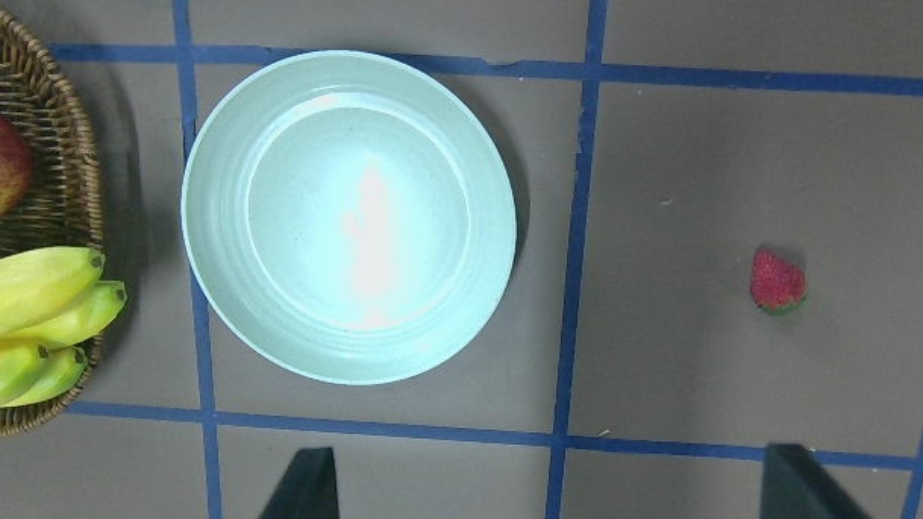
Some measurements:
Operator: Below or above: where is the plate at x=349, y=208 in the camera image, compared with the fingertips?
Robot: Above
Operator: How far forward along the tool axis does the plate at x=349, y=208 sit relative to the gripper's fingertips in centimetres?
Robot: 28.0 centimetres
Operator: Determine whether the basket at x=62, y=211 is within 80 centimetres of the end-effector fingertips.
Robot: Yes
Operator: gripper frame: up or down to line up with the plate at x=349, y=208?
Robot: Up
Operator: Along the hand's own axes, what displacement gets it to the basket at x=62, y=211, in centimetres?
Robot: Left by 28.5 centimetres, up by 2.8 centimetres and forward by 28.1 centimetres
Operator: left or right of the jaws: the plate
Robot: Left
